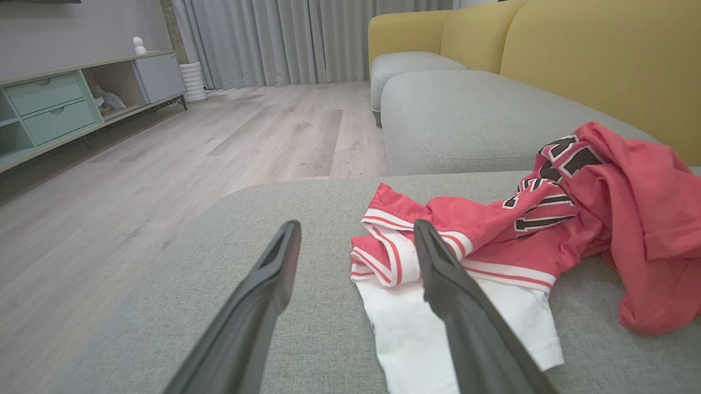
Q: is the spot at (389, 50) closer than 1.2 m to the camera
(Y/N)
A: N.
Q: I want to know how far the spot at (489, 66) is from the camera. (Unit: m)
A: Roughly 1.506 m.
